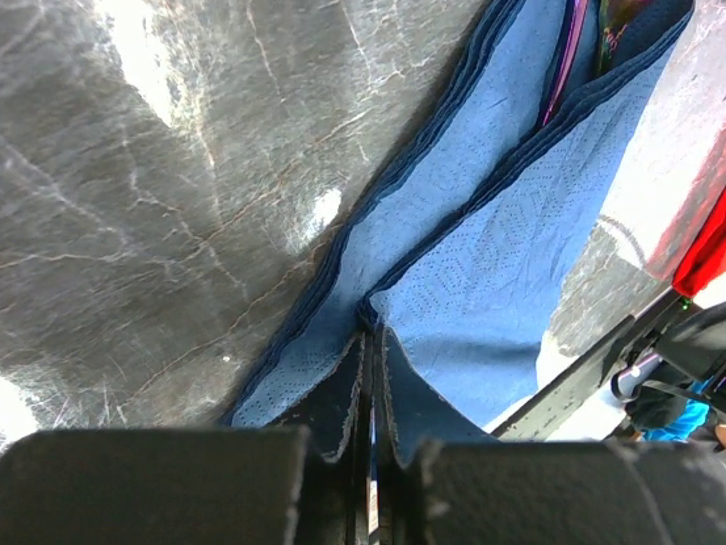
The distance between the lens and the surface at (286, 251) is 111 millimetres.
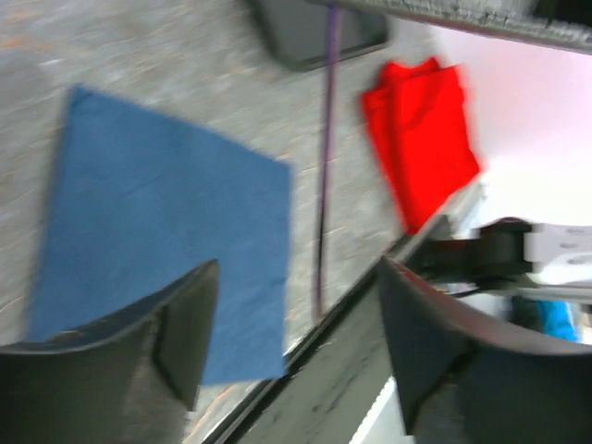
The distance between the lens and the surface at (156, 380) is 86 millimetres.
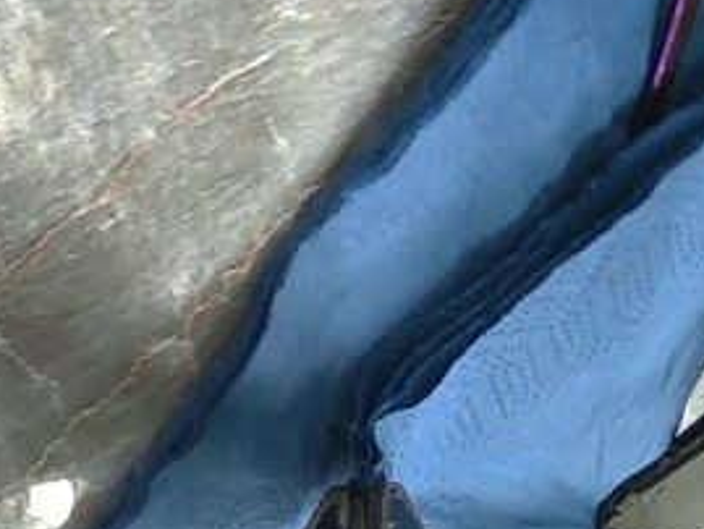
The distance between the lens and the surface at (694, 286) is 174 millimetres.
